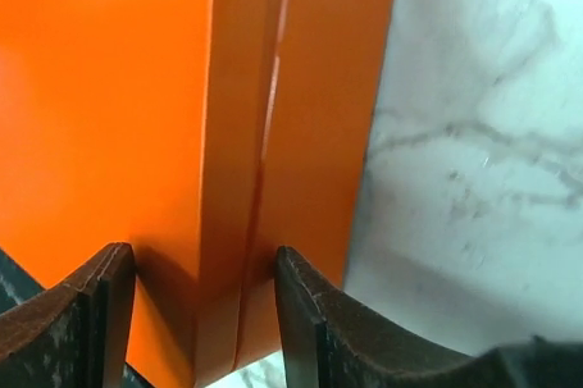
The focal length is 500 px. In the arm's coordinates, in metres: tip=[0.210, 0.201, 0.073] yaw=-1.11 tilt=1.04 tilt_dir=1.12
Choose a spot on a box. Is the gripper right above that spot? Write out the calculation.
Box: at (65, 49)
Going straight down, the gripper lands at: (203, 257)
Gap right in the image ≈ -0.044 m
Gap up in the image ≈ 0.064 m
Image right, in the arm's axes = (cos(yaw), sin(yaw)) = (cos(-1.11), sin(-1.11)) = (0.445, -0.896)
Image up, in the arm's axes = (-sin(yaw), cos(yaw)) = (0.896, 0.445)
Move = gap right * image right + gap up * image up = -0.044 * (0.445, -0.896) + 0.064 * (0.896, 0.445) = (0.038, 0.068) m
Target = tip + move = (0.210, 0.201) + (0.038, 0.068) = (0.248, 0.269) m
Distance to move = sqrt(0.038^2 + 0.068^2) = 0.078 m
Lined up (within 0.02 m)? 0.078 >= 0.02, so no
